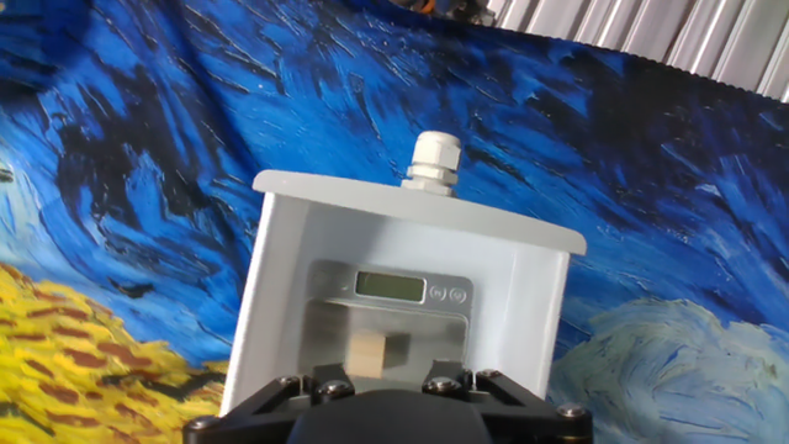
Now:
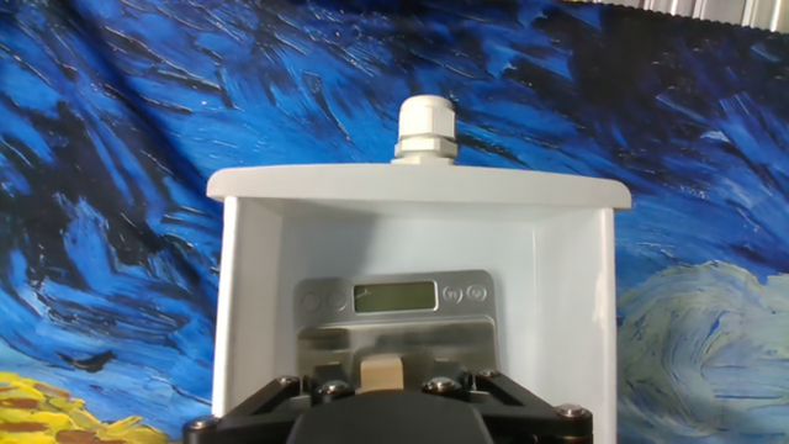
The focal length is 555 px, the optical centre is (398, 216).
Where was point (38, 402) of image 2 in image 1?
[87, 315]
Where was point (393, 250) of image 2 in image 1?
[396, 247]
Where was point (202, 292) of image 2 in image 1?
[235, 249]
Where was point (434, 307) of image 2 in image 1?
[421, 301]
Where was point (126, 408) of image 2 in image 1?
[157, 333]
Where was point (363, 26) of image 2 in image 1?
[408, 39]
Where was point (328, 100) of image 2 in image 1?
[367, 101]
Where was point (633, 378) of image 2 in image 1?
[591, 388]
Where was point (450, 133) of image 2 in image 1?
[453, 166]
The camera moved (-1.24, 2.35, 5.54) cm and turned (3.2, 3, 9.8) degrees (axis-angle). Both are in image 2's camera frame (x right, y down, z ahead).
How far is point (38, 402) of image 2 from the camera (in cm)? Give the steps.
Match in image 1: (87, 315)
Lens distortion: small
Without the rotation = (87, 315) rotated by (-3.2, -3, -9.8) degrees = (68, 408)
Shift in x = 68 - 38 = 30 px
Pixels from centre = 68 - 398 = -330 px
Depth = (focal length · move right - pixels from centre · move ahead) / shift = (555 · (-1.24) - (-330) · 5.54) / 30 = (-688.2 - (-1828.2)) / 30 = 1140 / 30 = 38.0 cm
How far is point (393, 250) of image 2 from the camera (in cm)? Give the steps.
Match in image 1: (396, 247)
Lens distortion: small
Without the rotation = (396, 247) rotated by (-3.2, -3, -9.8) degrees = (375, 281)
Shift in y = 281 - 250 = 31 px
Pixels from centre = 281 - 216 = 65 px
Depth = (focal length · move down - pixels from centre · move ahead) / shift = (555 · 2.35 - 65 · 5.54) / 31 = (1304.25 - 360.1) / 31 = 944.15 / 31 = 30.5 cm
